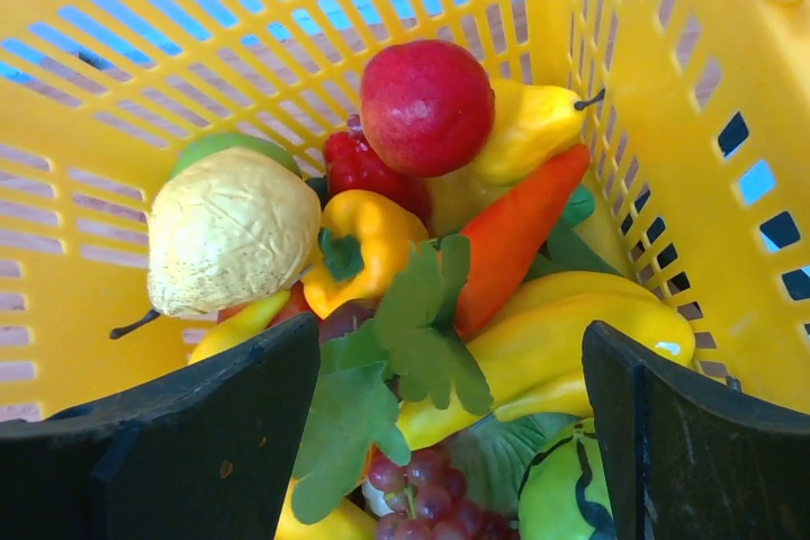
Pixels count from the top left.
Prompt: Answer down or up: on screen, which way is the yellow lattice plastic basket at (694, 124) from the pale toy lemon?
Response: Up.

Prompt: Compared with the yellow lattice plastic basket at (694, 124), is the gripper farther left? Write 1 for yes and 0 for no.
Response: 1

Prompt: As seen in the picture, which way should the gripper move horizontally to make room between itself and the pale toy lemon?
Response: Right.

Prompt: Reply with right or left: which side of the yellow lattice plastic basket at (694, 124) is the red toy apple on in the image?
Response: Left.

Prompt: Relative to the photo, should the pale toy lemon be pushed down or up so it arrives at the red toy apple?
Response: Up.

